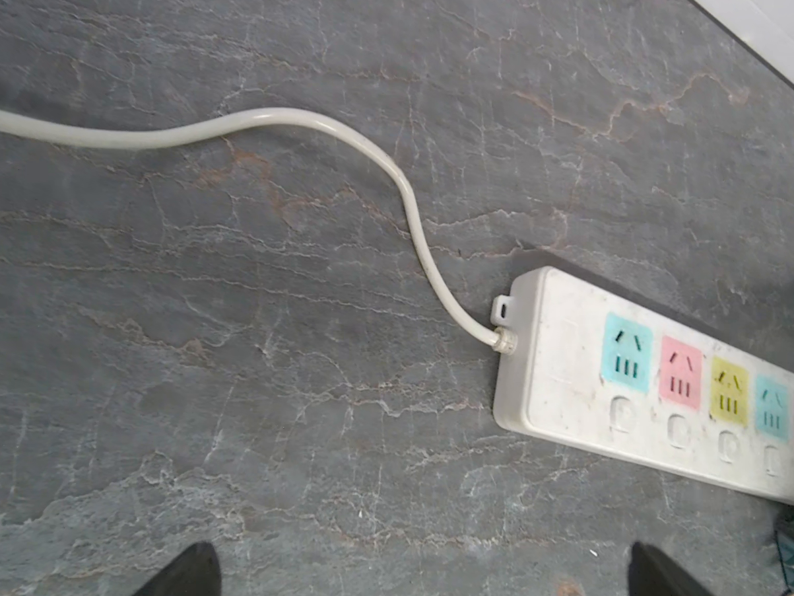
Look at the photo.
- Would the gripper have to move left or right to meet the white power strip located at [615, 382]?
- right
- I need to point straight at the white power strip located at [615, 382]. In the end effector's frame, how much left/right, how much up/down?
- right 10.0 cm, down 4.8 cm
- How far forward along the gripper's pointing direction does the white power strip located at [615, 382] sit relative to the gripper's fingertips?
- 12.7 cm
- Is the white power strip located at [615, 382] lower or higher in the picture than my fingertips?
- higher
